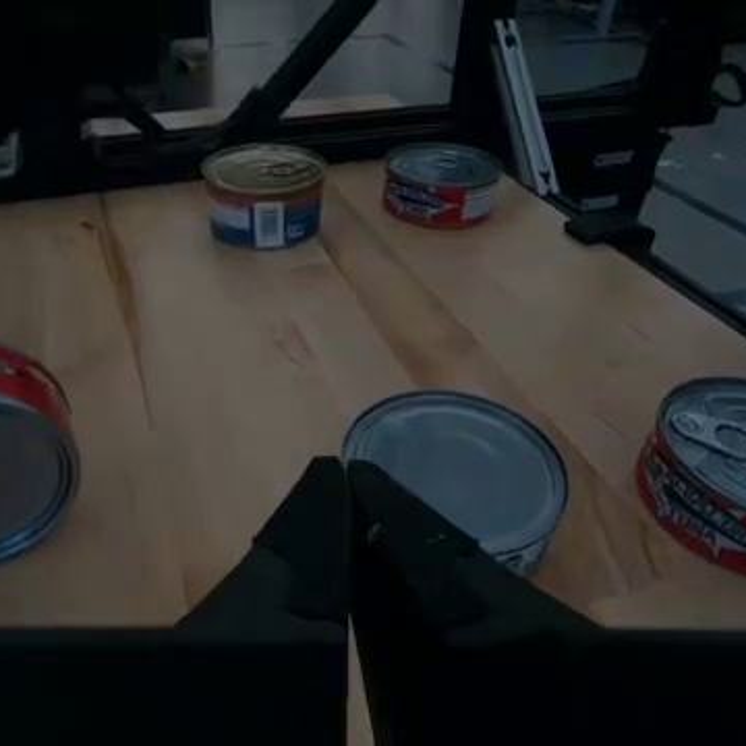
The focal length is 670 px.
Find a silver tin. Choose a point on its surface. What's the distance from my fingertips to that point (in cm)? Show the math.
Where the fingertips would meet: at (356, 496), depth ≈ 11.0 cm
Silver tin: at (463, 452), depth ≈ 26.0 cm
Forward = object depth − fingertip depth = 26.0 − 11.0 = 15.0 cm
Right of the fingertips ≈ 5.5 cm
Down from the fingertips ≈ 0.9 cm
Distance = √(forward² + right² + down²) = √(15.0² + 5.5² + 0.9²) = 16.0 cm
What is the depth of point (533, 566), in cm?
24.3
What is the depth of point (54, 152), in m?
0.508
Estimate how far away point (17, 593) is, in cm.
24.4
